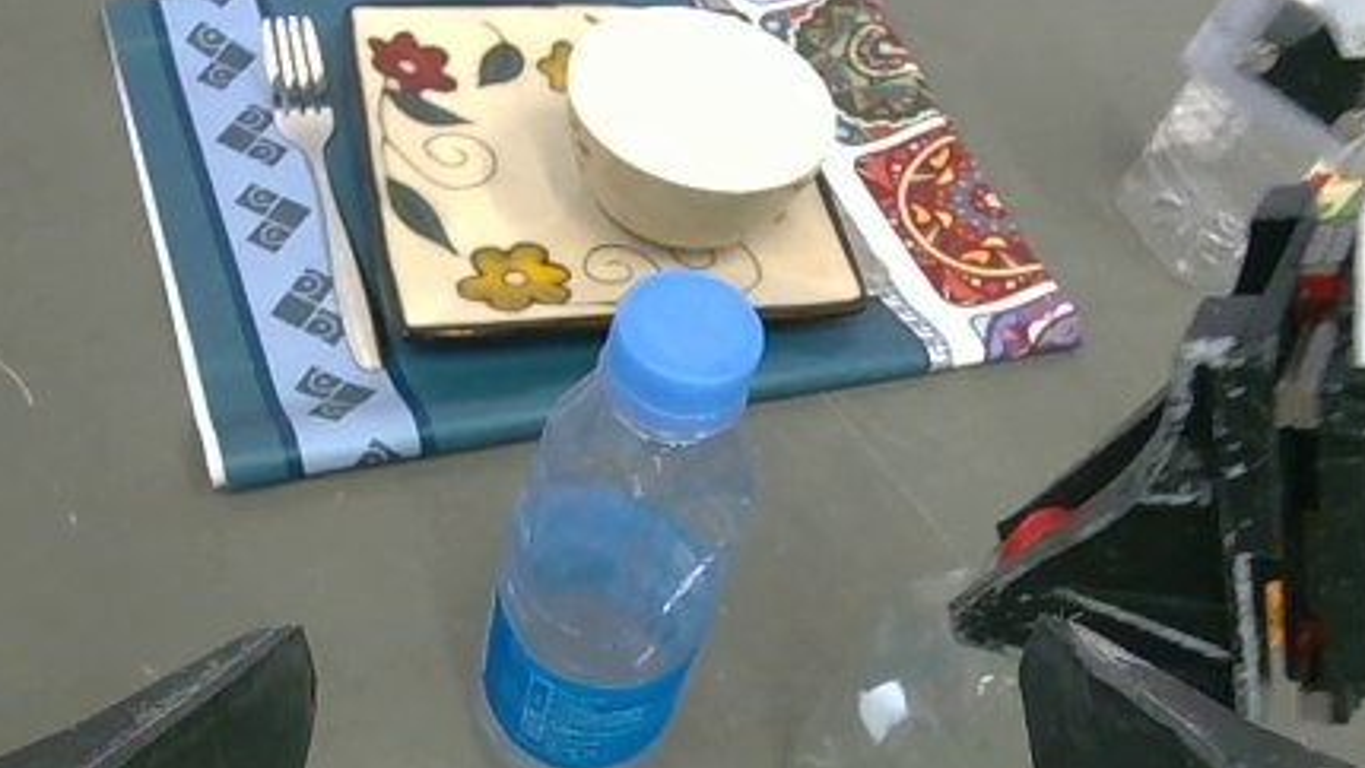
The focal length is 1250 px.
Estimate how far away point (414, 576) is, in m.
0.461
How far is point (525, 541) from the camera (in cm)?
31.4
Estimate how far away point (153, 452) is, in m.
0.469
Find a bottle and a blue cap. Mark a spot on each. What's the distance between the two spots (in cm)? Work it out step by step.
Bottle: at (633, 506), depth ≈ 27.9 cm
Blue cap: at (684, 350), depth ≈ 25.4 cm
Difference across the image ≈ 3.4 cm
Depth difference = 27.9 - 25.4 = 2.5 cm
Straight-line distance = sqrt(difference across the image^2 + depth difference^2) = sqrt(3.4^2 + 2.5^2) = 4.2 cm
